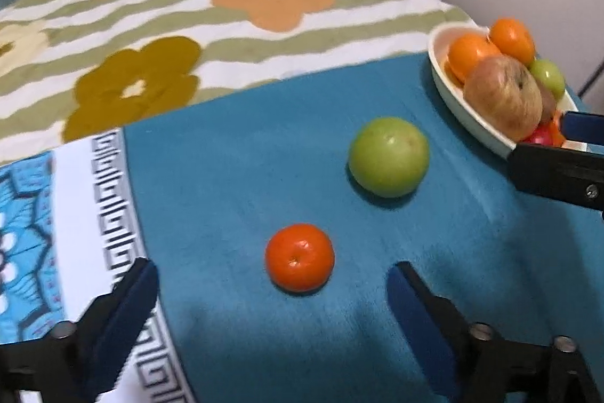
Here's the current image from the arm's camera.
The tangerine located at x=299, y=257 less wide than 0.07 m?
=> yes
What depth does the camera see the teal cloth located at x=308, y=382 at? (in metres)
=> Its depth is about 0.15 m.
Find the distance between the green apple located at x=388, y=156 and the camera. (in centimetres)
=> I'd say 18 cm.
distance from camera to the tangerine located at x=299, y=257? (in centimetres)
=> I'd say 16 cm.
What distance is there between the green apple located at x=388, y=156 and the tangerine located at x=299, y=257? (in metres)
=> 0.08 m
